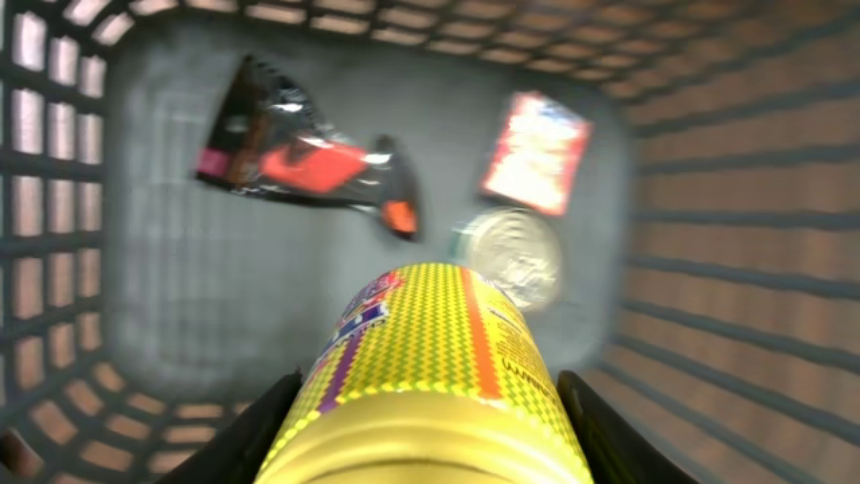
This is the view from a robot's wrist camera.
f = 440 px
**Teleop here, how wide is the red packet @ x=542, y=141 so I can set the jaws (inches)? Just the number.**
2.3

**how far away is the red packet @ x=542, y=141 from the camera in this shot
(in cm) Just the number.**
29.3

